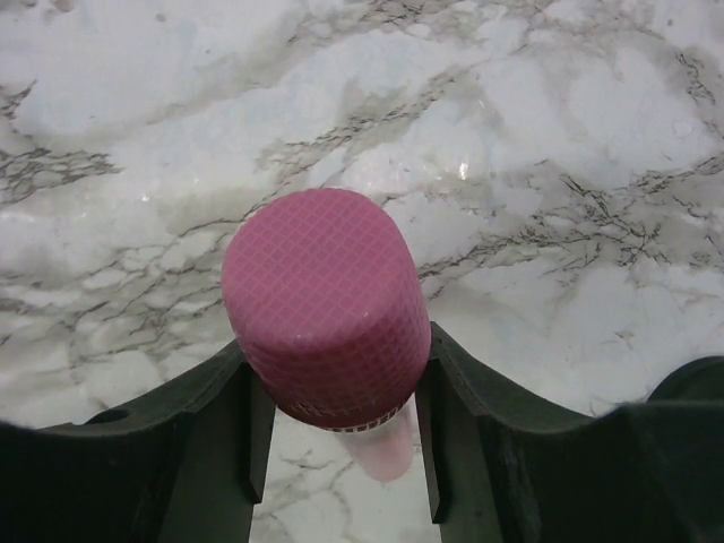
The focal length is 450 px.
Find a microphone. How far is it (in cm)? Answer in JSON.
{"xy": [322, 291], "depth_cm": 8.4}
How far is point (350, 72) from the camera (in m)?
0.25
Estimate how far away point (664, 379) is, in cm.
30.4
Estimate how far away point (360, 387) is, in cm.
9.0
